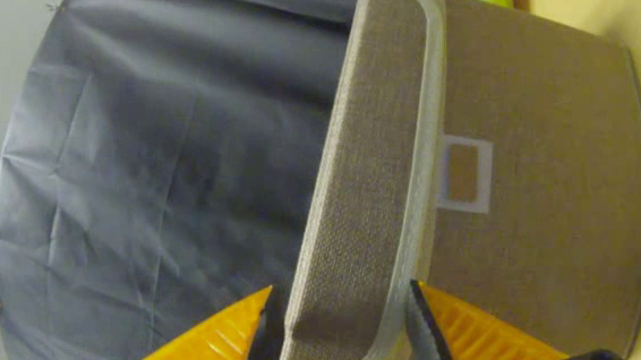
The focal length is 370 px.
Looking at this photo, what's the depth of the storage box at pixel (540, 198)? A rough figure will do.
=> 16 cm
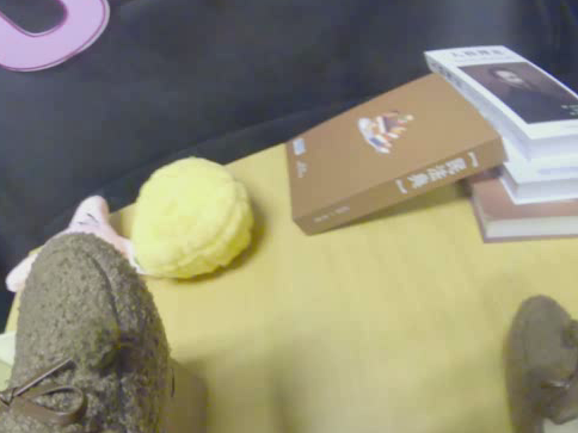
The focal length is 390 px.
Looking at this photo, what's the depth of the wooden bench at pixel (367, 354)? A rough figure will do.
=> 36 cm
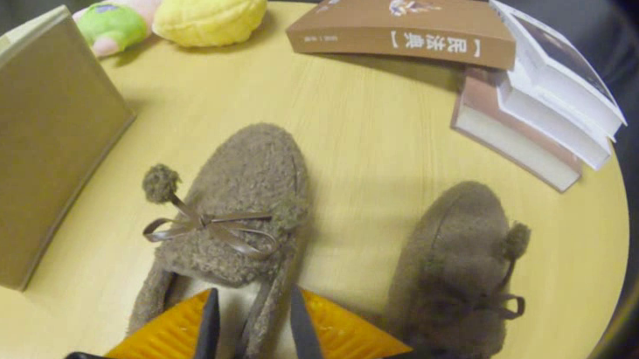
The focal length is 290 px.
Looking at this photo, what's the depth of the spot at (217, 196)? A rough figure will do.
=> 16 cm
